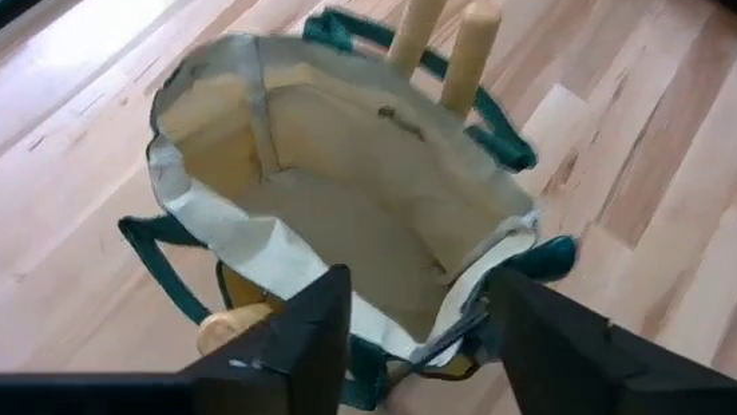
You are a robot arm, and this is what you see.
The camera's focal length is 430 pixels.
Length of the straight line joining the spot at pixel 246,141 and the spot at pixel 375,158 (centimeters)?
~8.2 centimeters

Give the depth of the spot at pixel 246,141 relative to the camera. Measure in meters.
~0.275 meters

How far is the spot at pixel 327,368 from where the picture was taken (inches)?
~3.1 inches

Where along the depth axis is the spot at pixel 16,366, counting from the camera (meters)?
~0.292 meters

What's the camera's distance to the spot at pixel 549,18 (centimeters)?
~42.8 centimeters

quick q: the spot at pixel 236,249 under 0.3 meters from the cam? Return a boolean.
true

